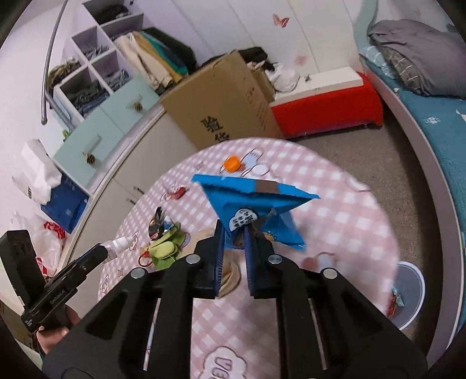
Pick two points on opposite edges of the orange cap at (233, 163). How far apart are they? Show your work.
Physical size ≈ 3.2 cm
Edges: (224, 169), (240, 160)
Size in pixels = √((240 - 224)² + (169 - 160)²) = 18 px
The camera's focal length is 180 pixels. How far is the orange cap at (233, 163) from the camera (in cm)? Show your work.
Distance = focal length · physical size / size in pixels = 180 · 3.2 / 18 = 32.0 cm
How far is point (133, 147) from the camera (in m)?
0.805
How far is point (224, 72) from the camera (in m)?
0.717
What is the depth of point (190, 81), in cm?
75.4
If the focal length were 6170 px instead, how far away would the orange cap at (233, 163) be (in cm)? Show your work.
Distance = focal length · physical size / size in pixels = 6170 · 3.2 / 18 = 1096.9 cm
